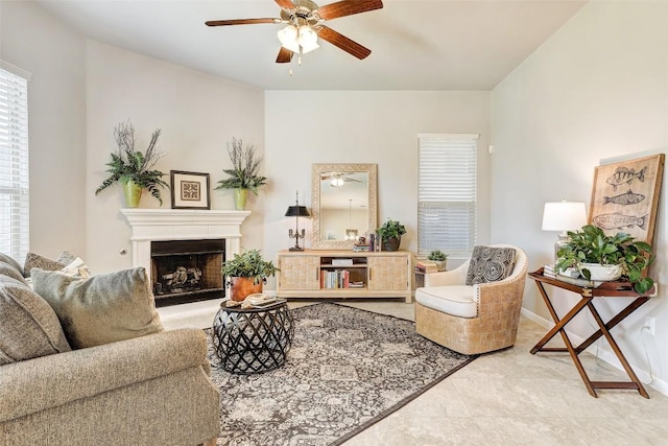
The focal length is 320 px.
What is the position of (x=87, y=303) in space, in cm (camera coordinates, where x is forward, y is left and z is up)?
(127, 98, -32)

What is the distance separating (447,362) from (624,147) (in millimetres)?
2082

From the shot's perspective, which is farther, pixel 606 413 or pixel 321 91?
pixel 321 91

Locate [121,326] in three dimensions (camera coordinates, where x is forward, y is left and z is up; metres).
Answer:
(1.30, 0.86, -0.42)

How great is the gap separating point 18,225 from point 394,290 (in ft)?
12.5

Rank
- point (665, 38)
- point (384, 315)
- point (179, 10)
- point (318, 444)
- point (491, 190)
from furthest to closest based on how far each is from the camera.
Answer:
point (491, 190) > point (384, 315) > point (179, 10) > point (665, 38) > point (318, 444)

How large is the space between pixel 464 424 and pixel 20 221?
3601mm

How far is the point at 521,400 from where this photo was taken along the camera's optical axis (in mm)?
1961

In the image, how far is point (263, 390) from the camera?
2072mm

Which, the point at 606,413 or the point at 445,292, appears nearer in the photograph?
the point at 606,413

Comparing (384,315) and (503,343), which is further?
(384,315)

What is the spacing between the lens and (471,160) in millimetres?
4574

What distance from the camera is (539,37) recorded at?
10.4ft

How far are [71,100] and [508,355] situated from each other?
15.2ft

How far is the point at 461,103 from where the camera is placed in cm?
454

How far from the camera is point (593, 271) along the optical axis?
2.07 metres

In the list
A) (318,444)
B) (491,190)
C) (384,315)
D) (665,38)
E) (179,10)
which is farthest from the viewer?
(491,190)

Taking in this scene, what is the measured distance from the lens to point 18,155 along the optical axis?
104 inches

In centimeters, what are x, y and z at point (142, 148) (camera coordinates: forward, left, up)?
(367, 219, 85)

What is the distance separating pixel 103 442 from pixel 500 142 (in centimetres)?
473

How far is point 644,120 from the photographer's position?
2221 mm

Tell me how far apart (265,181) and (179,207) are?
46.4 inches

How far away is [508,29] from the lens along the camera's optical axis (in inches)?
120
